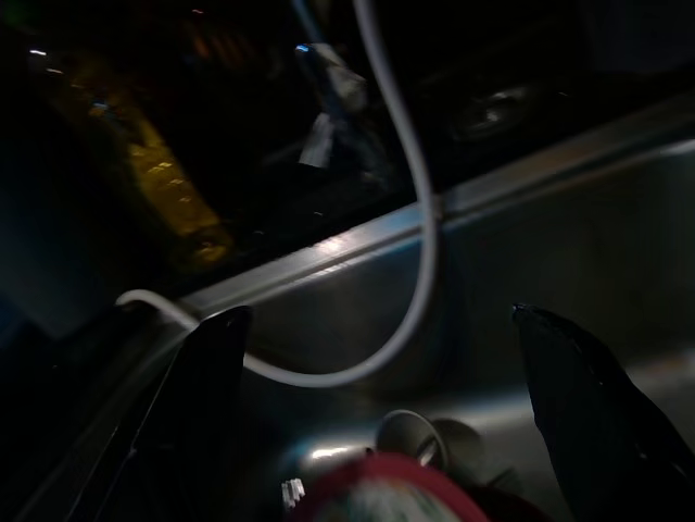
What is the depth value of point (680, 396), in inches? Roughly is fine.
13 inches

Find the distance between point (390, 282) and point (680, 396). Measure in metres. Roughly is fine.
0.23 metres

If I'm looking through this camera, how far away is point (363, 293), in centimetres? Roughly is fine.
36 centimetres

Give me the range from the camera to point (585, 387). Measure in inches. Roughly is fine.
3 inches

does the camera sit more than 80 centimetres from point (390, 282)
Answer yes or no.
No

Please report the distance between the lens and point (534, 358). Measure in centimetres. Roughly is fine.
10 centimetres

